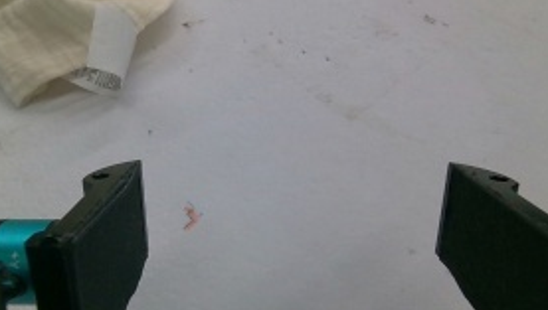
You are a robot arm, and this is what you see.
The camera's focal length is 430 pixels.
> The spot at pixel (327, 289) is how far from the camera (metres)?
approx. 0.149 m
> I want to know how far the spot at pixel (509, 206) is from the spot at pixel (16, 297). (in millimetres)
approx. 90 mm
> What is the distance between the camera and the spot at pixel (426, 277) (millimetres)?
approx. 154 mm
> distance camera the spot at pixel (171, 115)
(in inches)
approx. 8.2 in
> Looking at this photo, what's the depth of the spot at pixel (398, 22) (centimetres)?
approx. 26.2 cm
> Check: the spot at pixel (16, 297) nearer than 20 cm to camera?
yes
